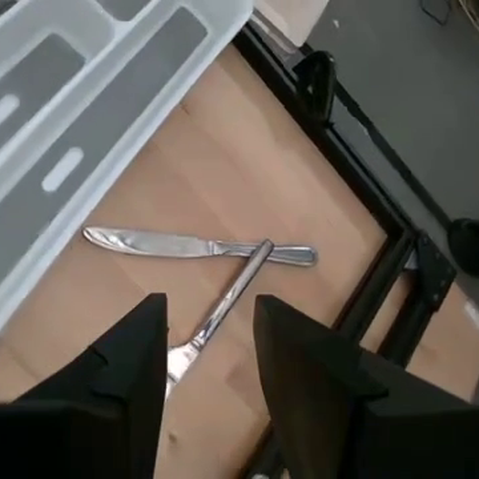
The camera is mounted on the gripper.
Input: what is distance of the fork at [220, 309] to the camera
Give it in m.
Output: 0.346 meters.
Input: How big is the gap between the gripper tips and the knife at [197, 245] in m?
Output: 0.244 meters.
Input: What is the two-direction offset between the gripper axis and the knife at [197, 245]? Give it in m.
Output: Right by 0.006 meters, down by 0.071 meters.
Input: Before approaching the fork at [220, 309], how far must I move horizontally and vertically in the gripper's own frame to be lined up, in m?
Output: Right by 0.024 meters, down by 0.116 meters.
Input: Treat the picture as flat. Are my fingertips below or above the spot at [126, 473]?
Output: Above.
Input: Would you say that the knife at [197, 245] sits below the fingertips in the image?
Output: No.
